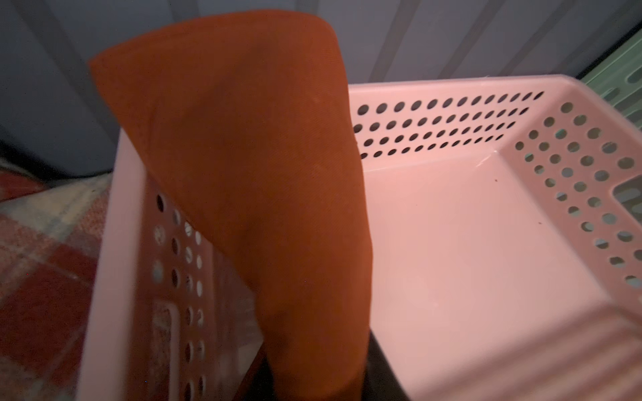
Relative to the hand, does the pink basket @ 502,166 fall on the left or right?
The answer is right.
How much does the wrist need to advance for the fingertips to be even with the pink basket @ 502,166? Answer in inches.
6.0 in ahead.
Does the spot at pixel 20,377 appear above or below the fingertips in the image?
The spot at pixel 20,377 appears below the fingertips in the image.
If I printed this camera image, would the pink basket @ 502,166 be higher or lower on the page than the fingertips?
In the camera image, the pink basket @ 502,166 appears higher than the fingertips.
